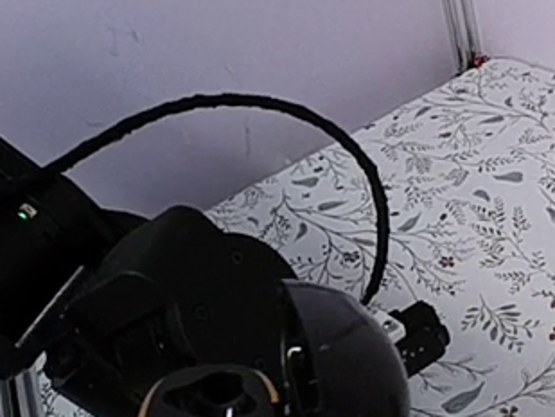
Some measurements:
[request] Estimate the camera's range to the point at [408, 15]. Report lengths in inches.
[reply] 31.8in.
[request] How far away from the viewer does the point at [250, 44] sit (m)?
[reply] 0.723m.
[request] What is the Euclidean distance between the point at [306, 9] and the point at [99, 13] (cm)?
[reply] 25.8cm.
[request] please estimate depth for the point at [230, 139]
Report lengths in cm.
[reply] 76.2cm.
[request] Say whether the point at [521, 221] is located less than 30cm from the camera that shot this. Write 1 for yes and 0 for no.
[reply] 0
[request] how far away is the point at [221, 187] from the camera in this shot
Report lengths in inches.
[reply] 30.8in.
